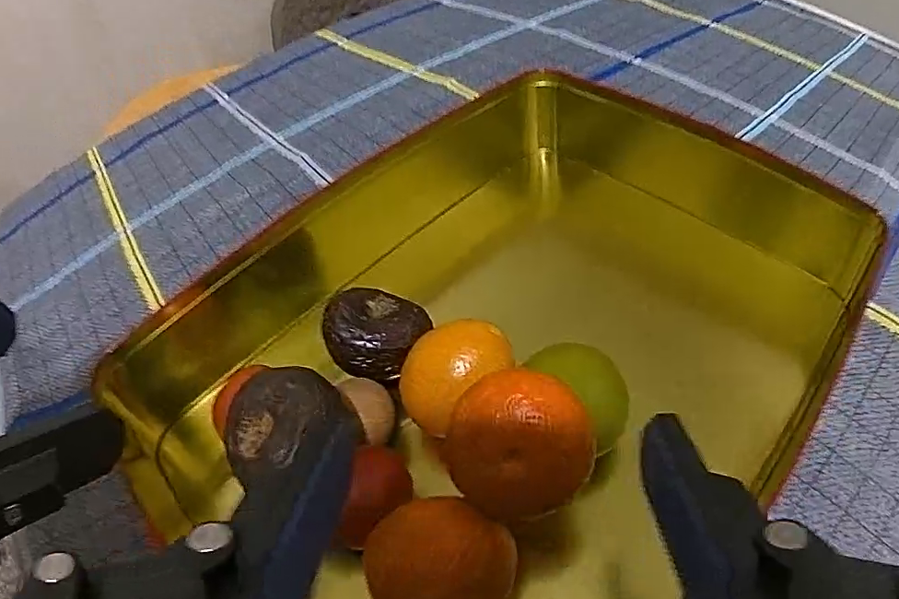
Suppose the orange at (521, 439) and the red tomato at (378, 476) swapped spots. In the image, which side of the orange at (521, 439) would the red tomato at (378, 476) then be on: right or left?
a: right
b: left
a
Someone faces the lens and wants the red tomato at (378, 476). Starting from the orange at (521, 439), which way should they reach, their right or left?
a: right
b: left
a
